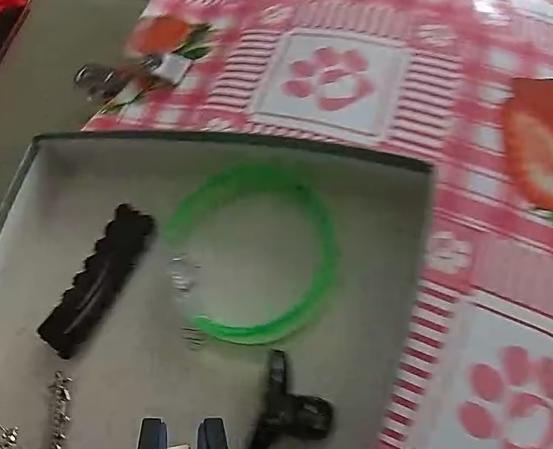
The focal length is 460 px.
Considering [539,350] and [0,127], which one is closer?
[539,350]

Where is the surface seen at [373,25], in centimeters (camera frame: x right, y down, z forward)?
(6.0, -11.6, 24.6)

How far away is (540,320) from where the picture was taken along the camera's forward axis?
16.3 cm

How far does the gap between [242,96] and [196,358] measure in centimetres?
14.3

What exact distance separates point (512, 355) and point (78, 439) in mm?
197

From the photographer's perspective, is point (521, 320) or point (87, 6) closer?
point (521, 320)

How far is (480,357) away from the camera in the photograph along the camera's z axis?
164 millimetres

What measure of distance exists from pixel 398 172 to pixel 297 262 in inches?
2.23

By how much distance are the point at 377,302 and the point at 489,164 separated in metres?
0.09

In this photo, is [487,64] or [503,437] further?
[487,64]

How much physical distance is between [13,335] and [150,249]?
0.319ft

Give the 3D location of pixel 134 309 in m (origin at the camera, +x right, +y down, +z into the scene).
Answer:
(-0.066, 0.039, 0.205)

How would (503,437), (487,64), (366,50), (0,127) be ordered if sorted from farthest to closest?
(0,127), (366,50), (487,64), (503,437)

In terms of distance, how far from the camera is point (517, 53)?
0.21m

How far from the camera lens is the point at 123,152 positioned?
22.5cm

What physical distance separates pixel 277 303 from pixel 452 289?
0.240 feet

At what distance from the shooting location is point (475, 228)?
0.610 feet

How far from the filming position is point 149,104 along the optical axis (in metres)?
0.27

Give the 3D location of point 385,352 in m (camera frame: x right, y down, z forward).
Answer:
(0.043, 0.047, 0.169)

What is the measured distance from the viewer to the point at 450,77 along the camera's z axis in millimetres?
219

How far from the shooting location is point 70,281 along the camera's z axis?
22.3 cm

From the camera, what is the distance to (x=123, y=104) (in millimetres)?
276

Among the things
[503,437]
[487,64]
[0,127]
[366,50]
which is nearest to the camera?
[503,437]
